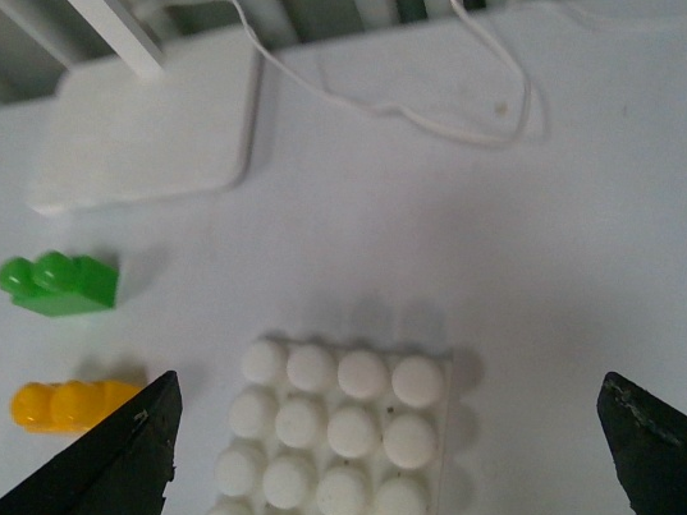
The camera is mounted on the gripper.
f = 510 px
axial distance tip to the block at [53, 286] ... 0.22 meters
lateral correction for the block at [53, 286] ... left
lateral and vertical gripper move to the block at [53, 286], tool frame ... left by 0.21 meters; down by 0.12 meters
